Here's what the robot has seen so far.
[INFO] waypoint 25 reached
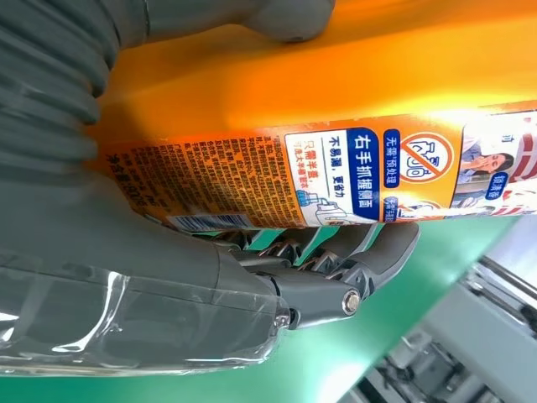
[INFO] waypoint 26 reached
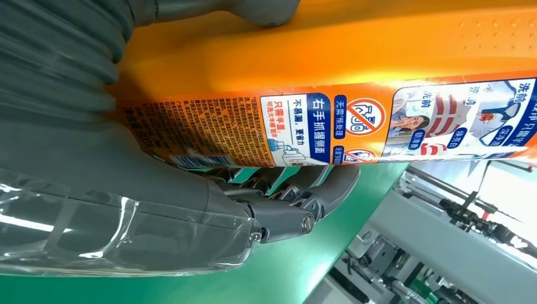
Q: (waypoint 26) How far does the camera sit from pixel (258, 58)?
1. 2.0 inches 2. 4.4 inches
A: 2. 4.4 inches
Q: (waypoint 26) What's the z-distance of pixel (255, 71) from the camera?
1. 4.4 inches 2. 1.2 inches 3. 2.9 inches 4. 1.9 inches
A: 1. 4.4 inches
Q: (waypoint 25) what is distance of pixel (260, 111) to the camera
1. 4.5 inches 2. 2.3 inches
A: 1. 4.5 inches
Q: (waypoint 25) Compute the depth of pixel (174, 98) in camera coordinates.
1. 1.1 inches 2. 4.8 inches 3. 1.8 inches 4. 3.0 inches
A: 2. 4.8 inches
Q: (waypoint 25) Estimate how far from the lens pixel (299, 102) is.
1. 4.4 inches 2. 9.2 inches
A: 1. 4.4 inches
